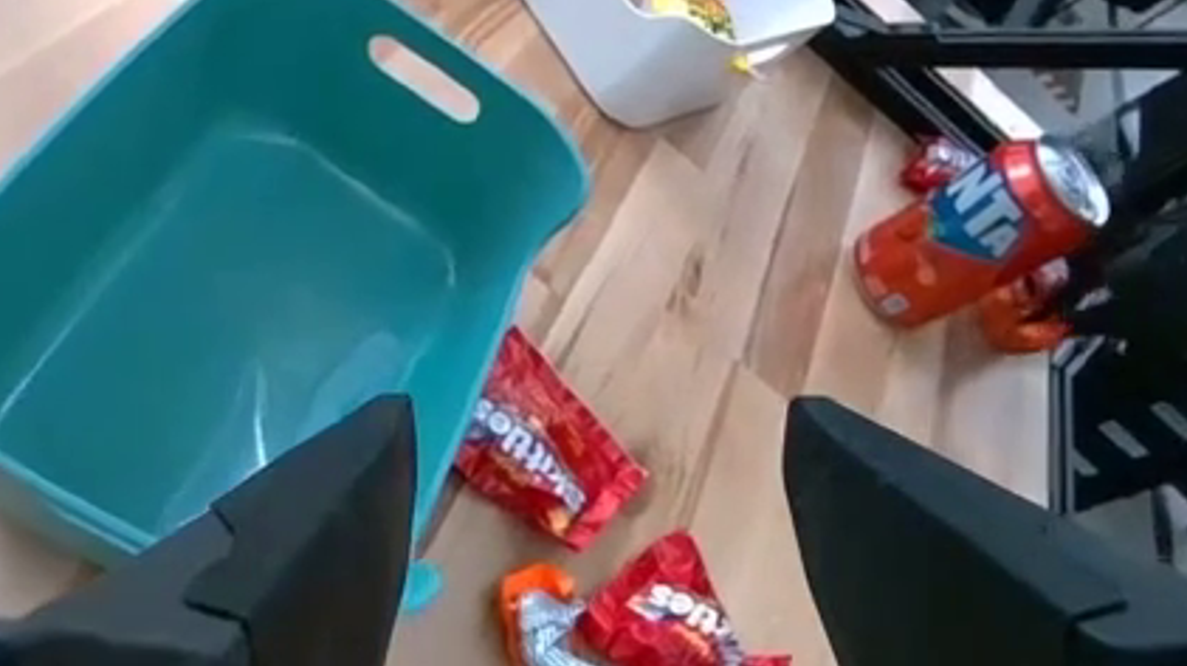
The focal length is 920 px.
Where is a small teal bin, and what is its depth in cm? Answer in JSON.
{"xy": [235, 263], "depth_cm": 33.2}
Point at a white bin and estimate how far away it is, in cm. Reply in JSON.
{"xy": [649, 63], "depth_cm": 45.6}
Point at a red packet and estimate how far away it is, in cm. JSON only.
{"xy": [542, 461], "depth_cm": 34.5}
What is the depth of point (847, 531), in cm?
9.0
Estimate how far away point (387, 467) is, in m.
0.09
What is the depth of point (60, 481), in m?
0.27
